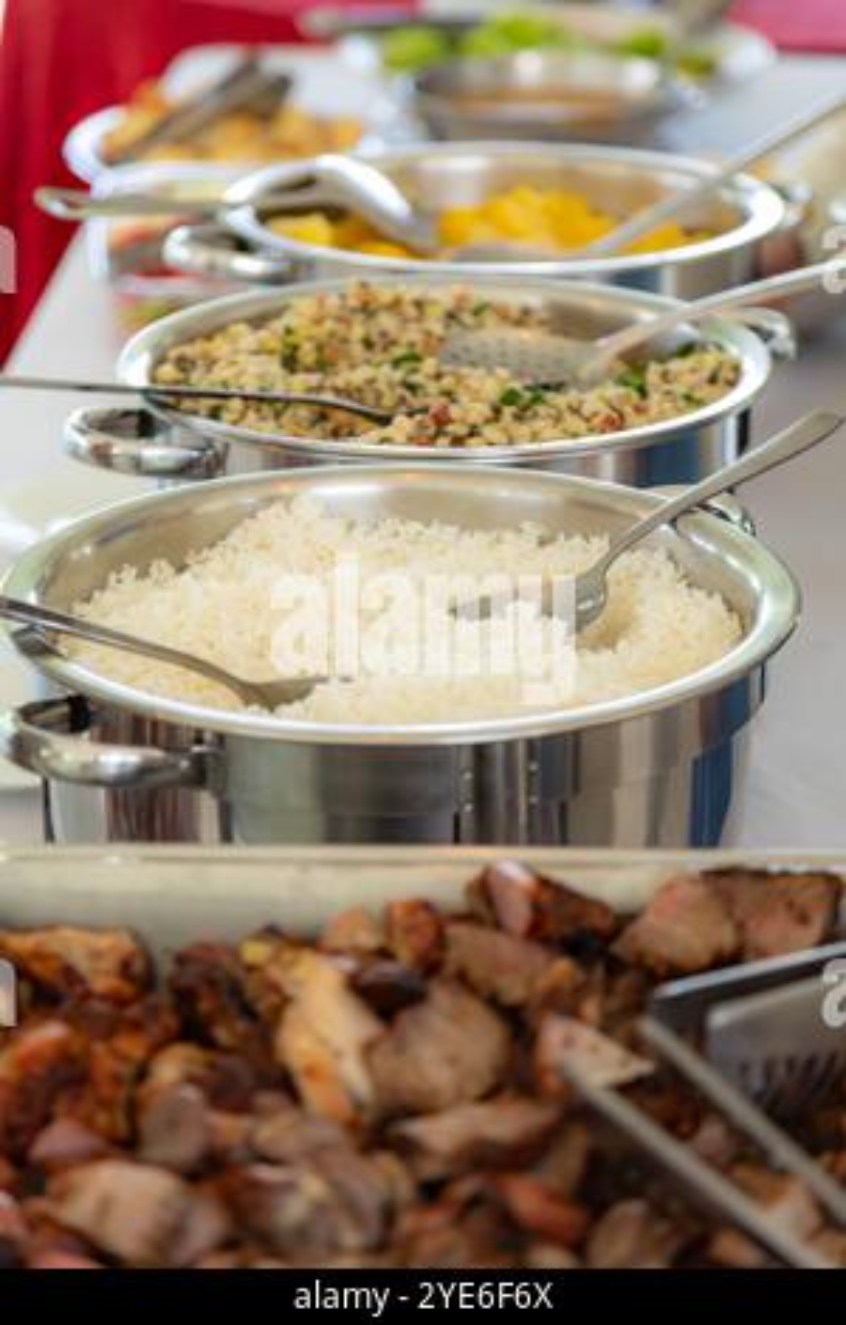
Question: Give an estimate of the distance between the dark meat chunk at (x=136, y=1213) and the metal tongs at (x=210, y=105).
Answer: 1.68 meters

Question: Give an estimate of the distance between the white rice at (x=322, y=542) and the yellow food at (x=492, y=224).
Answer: 0.75 meters

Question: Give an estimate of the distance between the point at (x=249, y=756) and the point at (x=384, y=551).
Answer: 0.26 meters

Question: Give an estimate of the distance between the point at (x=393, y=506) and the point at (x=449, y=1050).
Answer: 0.50 meters

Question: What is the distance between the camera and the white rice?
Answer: 1.76 meters

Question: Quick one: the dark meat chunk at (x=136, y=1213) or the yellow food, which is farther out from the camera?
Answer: The yellow food

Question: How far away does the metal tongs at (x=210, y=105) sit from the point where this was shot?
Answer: 2.88 meters

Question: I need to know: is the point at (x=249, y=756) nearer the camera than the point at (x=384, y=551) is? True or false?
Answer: True

